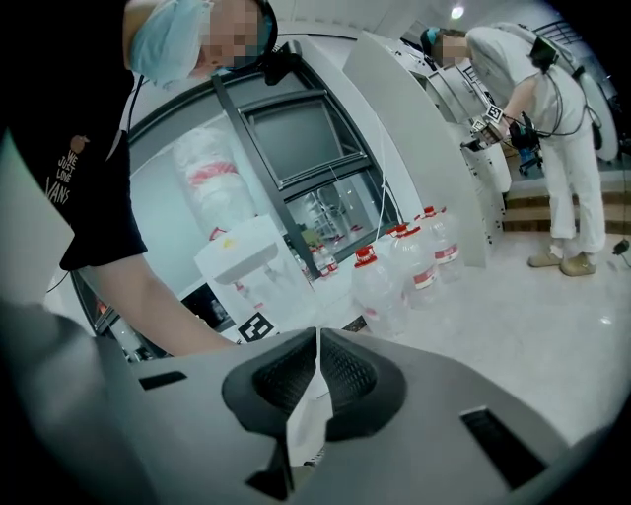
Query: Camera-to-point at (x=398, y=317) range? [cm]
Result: 69.7
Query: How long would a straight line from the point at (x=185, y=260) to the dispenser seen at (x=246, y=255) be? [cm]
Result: 101.1
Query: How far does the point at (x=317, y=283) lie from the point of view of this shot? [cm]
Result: 108.0
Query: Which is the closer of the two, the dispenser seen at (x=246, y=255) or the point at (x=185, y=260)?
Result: dispenser seen at (x=246, y=255)
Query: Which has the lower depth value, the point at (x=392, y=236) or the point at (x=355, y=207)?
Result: point at (x=392, y=236)
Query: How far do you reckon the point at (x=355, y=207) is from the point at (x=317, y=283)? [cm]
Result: 106.2
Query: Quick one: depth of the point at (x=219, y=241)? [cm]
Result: 45.0
